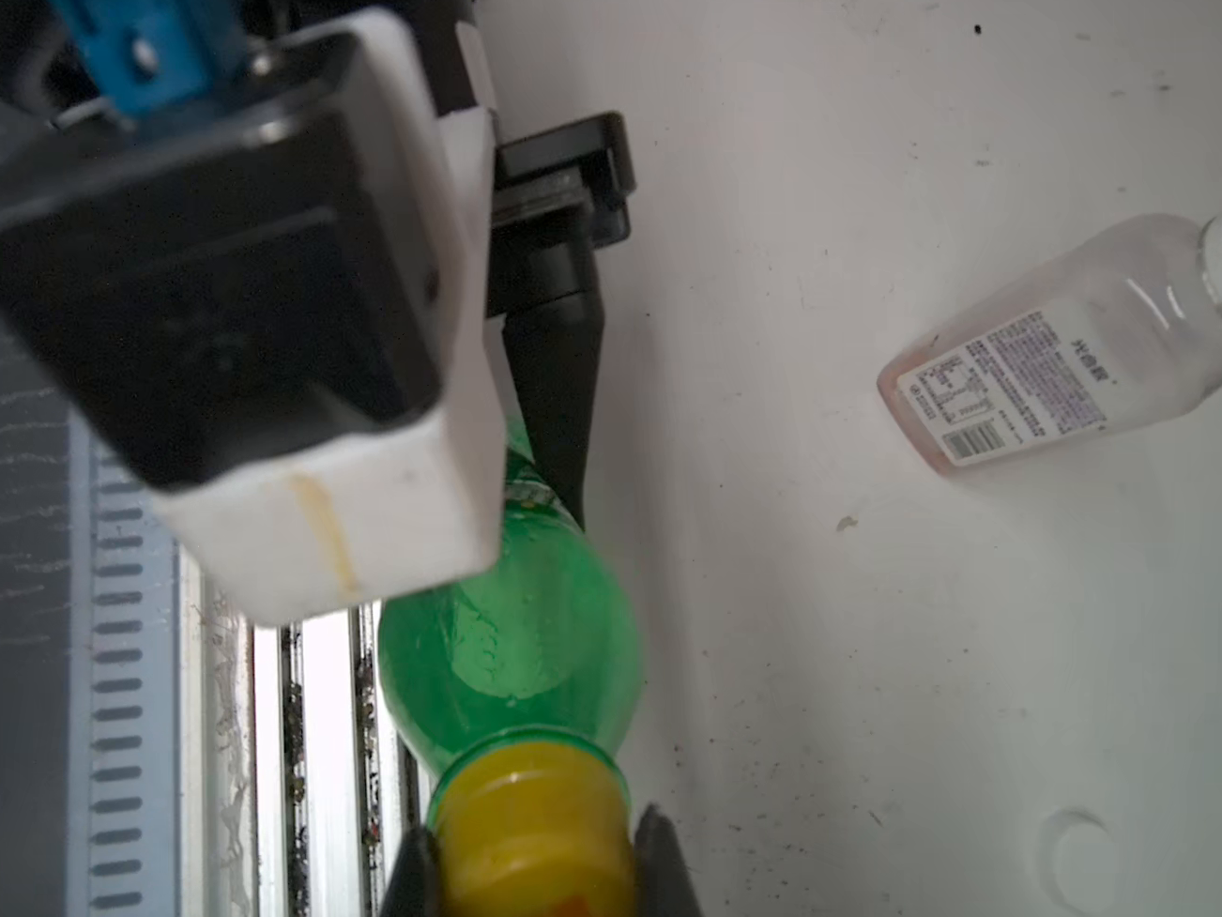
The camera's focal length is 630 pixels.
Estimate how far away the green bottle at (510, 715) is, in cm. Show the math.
Physical span ~ 4.7 cm
Endpoints: (406, 740), (640, 685)
Span in pixels = sqrt((640 - 406)**2 + (740 - 685)**2) = 240 px
Distance = focal length * physical span / span in pixels = 630 * 4.7 / 240 = 12.3 cm
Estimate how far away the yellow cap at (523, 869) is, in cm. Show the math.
Physical span ~ 2.5 cm
Endpoints: (441, 878), (631, 859)
Span in pixels = sqrt((631 - 441)**2 + (878 - 859)**2) = 191 px
Distance = focal length * physical span / span in pixels = 630 * 2.5 / 191 = 8.2 cm
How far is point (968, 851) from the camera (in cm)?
30.4
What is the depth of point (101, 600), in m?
0.263
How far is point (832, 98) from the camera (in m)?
0.359
